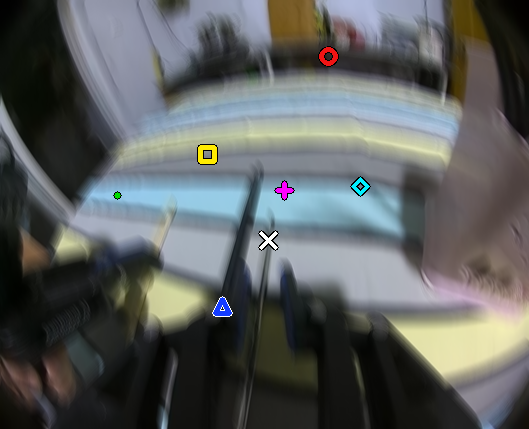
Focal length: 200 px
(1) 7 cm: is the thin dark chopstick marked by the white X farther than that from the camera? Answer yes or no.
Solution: Yes.
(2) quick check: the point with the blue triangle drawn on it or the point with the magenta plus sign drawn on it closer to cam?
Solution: The point with the blue triangle drawn on it.
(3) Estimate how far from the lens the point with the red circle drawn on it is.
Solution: 93.7 cm.
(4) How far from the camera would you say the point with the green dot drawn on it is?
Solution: 23.0 cm.
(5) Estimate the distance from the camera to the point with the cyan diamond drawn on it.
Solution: 16.0 cm.
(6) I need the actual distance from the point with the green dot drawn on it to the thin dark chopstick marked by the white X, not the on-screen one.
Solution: 22.9 cm.
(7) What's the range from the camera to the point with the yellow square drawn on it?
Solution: 23.3 cm.
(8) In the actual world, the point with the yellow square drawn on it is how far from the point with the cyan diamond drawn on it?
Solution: 17.6 cm.
